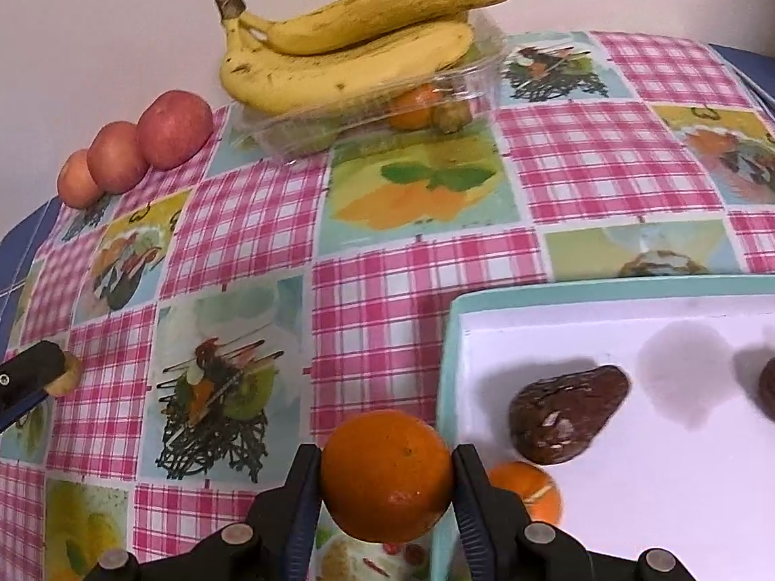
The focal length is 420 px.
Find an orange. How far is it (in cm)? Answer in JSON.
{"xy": [386, 466], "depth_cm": 9.6}
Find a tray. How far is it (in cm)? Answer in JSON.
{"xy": [690, 472], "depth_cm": 13.7}
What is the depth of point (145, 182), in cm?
36.2
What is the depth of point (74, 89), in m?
0.32
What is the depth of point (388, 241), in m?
0.22
